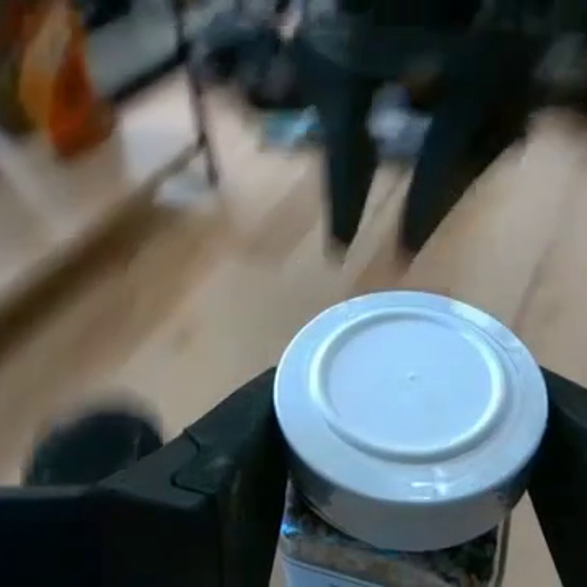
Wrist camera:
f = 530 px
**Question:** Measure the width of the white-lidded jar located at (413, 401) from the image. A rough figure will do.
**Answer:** 4 centimeters.

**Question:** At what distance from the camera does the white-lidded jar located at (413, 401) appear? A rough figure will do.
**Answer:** 9 centimeters.

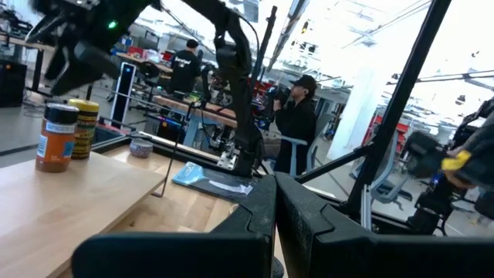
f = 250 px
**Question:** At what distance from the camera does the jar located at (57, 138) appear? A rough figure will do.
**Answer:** 39 centimeters.

